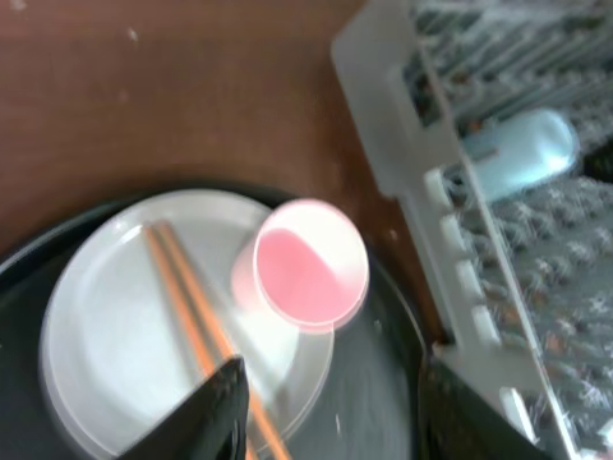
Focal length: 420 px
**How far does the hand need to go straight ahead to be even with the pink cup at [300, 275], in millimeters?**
172 mm

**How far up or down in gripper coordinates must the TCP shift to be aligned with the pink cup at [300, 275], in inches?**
down: 3.2 in

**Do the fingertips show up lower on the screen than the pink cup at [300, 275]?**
yes

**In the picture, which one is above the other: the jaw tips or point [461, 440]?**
the jaw tips

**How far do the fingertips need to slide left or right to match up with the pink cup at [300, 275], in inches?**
left: 1.0 in

